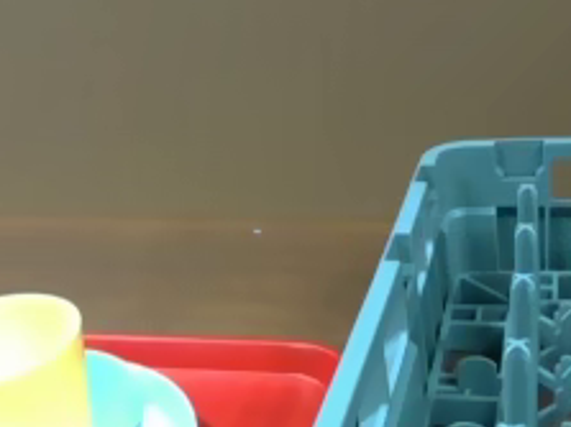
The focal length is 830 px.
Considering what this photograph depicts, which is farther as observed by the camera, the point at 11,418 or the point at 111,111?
the point at 111,111

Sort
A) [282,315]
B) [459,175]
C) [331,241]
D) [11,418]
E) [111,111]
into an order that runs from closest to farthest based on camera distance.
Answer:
[11,418], [459,175], [282,315], [331,241], [111,111]

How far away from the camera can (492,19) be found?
59.2 cm

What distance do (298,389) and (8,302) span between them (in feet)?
0.509

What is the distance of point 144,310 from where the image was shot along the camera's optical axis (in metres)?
0.574

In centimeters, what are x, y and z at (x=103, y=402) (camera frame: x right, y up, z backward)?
(-8.4, -9.0, -39.9)

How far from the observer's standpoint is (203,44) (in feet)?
2.174

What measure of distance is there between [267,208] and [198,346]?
9.32 inches

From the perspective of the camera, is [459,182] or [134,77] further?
[134,77]

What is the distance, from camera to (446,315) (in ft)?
1.513

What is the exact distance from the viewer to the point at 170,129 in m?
0.701

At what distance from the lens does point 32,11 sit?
0.694 metres

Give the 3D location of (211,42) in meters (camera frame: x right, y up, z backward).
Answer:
(-0.055, 0.133, -0.661)

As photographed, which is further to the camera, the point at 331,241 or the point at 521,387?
the point at 331,241

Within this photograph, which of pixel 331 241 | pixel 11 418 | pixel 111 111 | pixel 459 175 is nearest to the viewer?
pixel 11 418

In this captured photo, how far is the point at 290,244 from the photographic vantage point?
2.106 feet

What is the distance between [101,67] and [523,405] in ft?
1.533

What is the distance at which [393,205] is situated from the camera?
67.0cm

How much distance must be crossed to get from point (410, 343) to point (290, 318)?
180 millimetres

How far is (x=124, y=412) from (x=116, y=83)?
0.368m

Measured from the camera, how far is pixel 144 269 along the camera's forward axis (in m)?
0.637

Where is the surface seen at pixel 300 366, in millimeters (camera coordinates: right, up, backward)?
(10, -86, -464)

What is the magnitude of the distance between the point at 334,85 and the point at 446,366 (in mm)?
282
